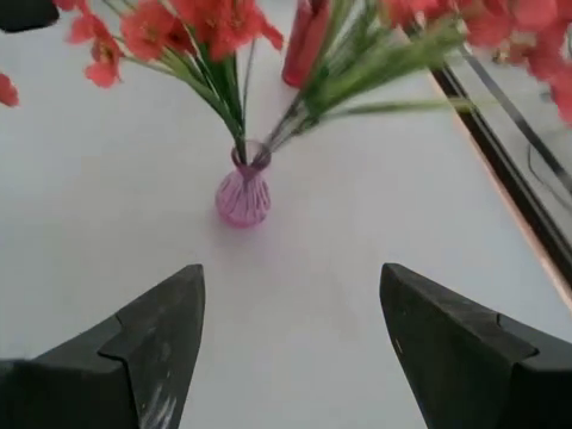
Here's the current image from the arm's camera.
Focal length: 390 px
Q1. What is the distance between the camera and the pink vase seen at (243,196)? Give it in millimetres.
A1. 400 millimeters.

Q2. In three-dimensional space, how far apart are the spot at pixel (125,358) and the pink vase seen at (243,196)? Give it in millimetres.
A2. 347 millimeters.

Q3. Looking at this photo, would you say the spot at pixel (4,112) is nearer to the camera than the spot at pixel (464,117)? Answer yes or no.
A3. Yes.

